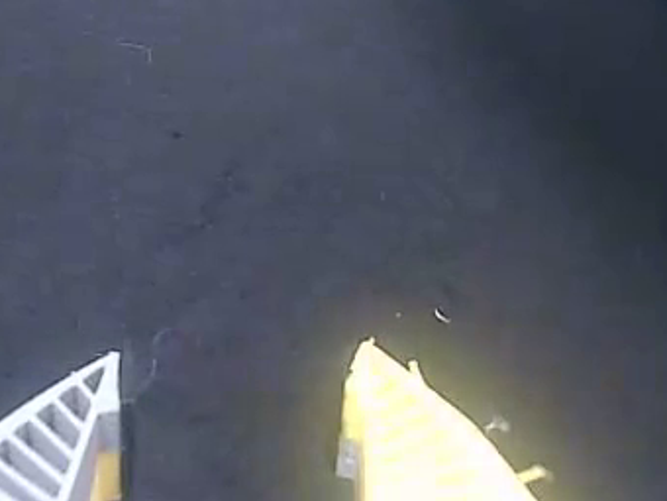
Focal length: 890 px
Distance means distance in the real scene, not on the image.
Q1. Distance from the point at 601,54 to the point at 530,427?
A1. Best guess: 20.1 cm.

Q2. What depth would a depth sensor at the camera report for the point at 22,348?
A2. Depth: 24.6 cm.

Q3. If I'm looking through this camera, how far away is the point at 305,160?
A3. Approximately 32.1 cm.

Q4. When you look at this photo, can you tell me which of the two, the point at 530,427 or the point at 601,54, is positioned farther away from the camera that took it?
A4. The point at 601,54 is further away.

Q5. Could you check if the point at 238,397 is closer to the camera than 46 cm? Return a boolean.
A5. true

